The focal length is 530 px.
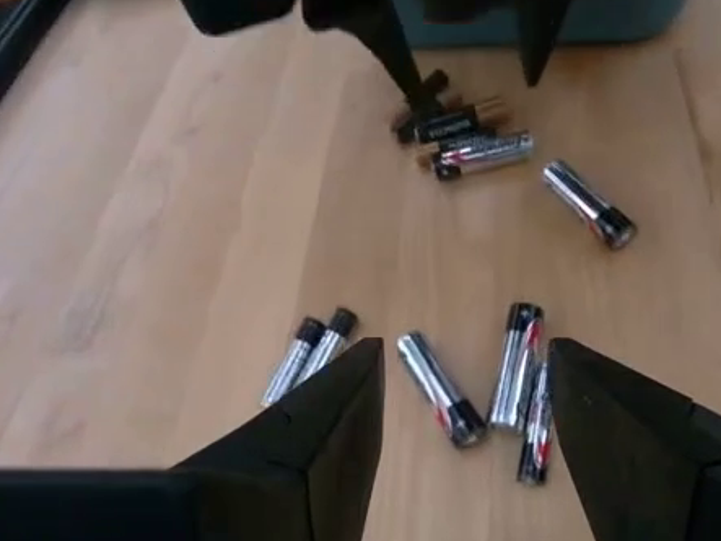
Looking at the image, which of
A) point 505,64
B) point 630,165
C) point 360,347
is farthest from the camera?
point 505,64

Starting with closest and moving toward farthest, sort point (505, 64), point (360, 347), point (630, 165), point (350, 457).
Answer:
point (350, 457), point (360, 347), point (630, 165), point (505, 64)

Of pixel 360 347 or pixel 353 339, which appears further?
pixel 353 339

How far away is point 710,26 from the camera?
255 millimetres

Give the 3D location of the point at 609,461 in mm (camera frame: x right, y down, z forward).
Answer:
(38, 29, 76)

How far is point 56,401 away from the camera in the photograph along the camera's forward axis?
0.901 feet

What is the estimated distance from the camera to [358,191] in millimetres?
278

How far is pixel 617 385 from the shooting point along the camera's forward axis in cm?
7.7

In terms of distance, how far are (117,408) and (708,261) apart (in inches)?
10.53

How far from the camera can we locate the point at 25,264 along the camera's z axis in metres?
0.338

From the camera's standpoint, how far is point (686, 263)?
7.82 inches

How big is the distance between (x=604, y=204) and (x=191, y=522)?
0.713 feet

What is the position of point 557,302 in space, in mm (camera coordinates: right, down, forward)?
(82, 13, 210)

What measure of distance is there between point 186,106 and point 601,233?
0.286m

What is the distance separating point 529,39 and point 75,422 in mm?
268

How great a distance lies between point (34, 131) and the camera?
416 millimetres

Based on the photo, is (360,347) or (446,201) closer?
(360,347)

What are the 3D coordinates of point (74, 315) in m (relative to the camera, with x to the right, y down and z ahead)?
(-0.151, 0.024, 0.302)

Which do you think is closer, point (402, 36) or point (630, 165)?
point (402, 36)

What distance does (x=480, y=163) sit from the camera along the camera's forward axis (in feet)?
0.830

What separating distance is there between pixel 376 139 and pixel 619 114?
12.8 centimetres

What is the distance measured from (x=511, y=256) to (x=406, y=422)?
85mm

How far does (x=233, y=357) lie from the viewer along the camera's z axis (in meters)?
0.252
